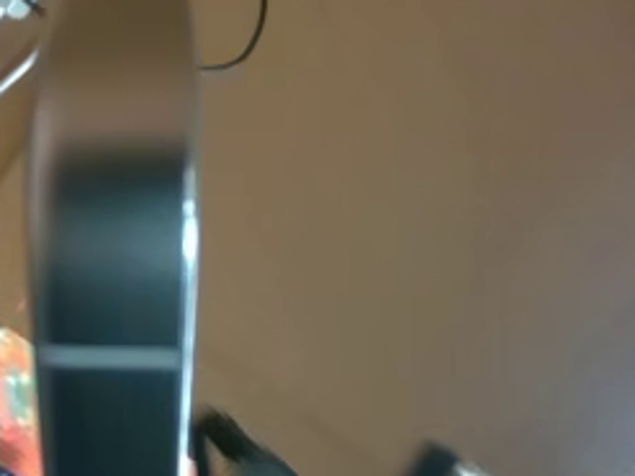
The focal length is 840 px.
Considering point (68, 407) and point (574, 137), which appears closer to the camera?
point (68, 407)

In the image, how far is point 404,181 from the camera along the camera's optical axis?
0.958m

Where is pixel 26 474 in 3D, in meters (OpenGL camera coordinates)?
(-0.892, -0.736, -2.441)

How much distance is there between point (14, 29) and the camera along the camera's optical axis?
2.026ft

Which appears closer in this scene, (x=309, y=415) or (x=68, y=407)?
(x=68, y=407)

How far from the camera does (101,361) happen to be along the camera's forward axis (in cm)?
5.2

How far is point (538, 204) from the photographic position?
96.9cm

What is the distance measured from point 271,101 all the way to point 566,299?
0.389m

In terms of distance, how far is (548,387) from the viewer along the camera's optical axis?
1013 mm

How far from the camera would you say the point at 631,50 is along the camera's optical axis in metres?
0.937

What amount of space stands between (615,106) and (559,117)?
54 mm

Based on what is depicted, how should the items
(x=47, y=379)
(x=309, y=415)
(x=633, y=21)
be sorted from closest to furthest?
1. (x=47, y=379)
2. (x=633, y=21)
3. (x=309, y=415)

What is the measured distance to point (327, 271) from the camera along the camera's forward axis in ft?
3.203

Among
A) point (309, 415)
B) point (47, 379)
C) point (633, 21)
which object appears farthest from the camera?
point (309, 415)

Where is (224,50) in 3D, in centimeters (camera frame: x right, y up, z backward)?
(-10.4, 20.6, -92.4)

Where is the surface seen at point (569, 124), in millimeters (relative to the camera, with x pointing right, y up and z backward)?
(252, 116, -952)

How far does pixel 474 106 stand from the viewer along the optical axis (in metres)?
0.944

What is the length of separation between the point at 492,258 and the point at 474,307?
58mm

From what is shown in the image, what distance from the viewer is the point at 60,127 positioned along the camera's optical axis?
0.048 meters

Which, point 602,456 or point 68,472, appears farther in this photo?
point 602,456

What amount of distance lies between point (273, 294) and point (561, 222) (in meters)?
0.316

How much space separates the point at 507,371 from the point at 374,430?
0.164 m

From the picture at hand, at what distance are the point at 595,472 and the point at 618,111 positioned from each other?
40.4 cm
